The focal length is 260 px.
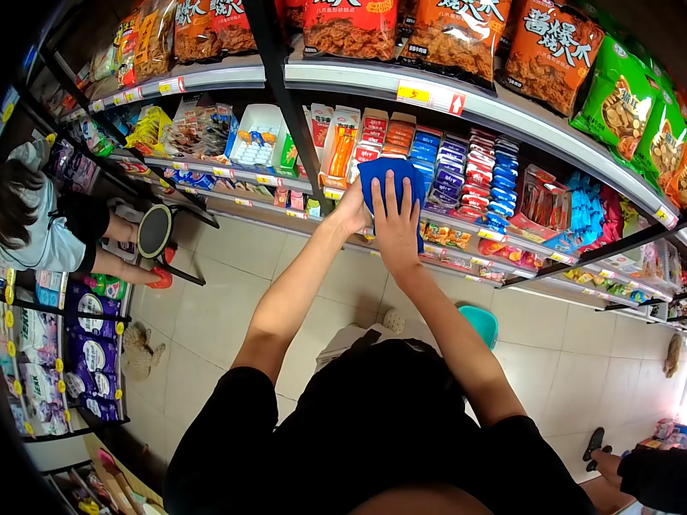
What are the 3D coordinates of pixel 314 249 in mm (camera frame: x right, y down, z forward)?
(-44, -12, 400)

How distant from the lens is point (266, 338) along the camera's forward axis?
315 millimetres

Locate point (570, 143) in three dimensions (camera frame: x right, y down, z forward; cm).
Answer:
(34.2, -17.8, 26.1)

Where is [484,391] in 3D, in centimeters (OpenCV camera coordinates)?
(17.7, 17.8, 27.4)

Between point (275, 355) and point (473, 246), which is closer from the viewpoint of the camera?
point (275, 355)

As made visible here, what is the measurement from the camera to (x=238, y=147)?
0.758 metres

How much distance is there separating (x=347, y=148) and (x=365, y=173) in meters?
0.306

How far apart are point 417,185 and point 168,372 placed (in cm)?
190.6

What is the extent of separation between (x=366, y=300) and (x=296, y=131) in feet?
3.343

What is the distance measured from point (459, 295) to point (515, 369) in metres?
0.562

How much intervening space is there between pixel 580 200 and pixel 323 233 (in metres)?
0.698

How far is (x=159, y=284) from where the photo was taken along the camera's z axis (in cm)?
145.1

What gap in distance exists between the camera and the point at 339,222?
423 mm

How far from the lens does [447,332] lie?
0.334m

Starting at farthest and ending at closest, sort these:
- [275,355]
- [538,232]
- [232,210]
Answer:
1. [232,210]
2. [538,232]
3. [275,355]

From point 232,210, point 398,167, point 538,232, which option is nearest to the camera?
point 398,167

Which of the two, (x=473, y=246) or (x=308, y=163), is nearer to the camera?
(x=308, y=163)

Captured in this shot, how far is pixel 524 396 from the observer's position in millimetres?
1071

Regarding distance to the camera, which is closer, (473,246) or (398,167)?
(398,167)

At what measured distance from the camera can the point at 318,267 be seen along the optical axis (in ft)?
1.302

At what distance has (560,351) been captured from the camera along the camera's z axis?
1192 mm

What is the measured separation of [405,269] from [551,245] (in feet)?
1.848

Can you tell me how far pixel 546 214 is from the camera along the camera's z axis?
0.514 m
